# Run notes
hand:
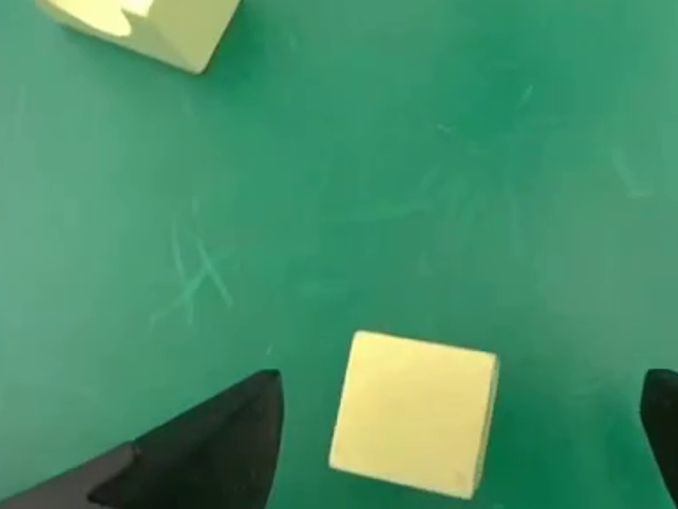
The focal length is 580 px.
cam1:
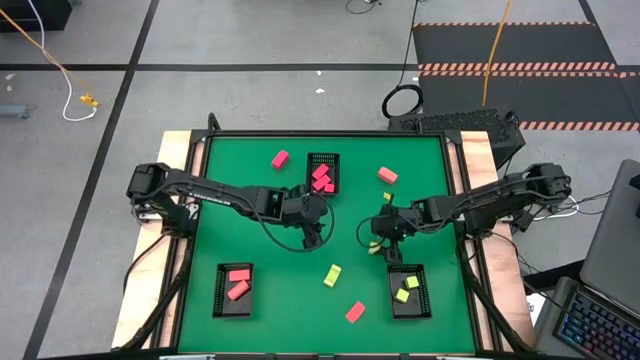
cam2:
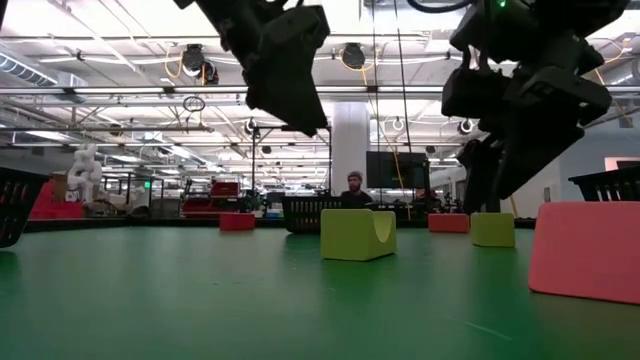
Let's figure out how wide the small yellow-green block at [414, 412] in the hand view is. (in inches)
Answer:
1.3 in
